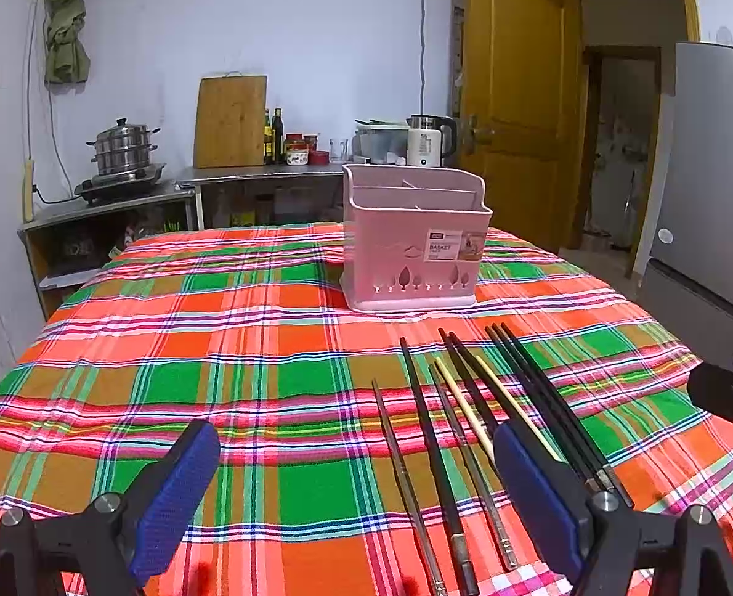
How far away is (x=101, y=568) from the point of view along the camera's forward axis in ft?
0.137

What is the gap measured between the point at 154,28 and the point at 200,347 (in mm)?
1786

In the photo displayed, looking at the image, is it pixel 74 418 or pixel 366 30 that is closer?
pixel 74 418

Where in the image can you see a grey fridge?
[732,177]

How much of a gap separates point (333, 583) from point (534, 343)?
0.287 metres

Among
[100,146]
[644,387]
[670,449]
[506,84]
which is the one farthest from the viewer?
[506,84]

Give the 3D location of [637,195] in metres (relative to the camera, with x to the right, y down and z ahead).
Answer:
(2.909, -1.147, 3.206)

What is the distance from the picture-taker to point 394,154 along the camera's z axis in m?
1.642

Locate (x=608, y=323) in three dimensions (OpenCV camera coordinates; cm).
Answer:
(28.0, 2.6, 37.3)

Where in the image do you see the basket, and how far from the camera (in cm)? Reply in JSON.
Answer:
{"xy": [415, 239], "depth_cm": 36.9}

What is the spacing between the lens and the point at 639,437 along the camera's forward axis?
221 millimetres

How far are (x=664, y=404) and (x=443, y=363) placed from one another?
0.215 m

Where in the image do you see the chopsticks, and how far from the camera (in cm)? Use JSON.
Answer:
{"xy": [438, 463], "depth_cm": 21.6}

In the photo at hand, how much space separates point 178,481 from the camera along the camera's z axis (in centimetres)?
7.5

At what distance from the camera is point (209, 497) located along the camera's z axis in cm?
18.0

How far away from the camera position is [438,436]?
0.784ft

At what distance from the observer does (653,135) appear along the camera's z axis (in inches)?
84.53

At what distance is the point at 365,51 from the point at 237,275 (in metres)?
1.683

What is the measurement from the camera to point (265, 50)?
146.1 centimetres

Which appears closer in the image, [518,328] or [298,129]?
[518,328]
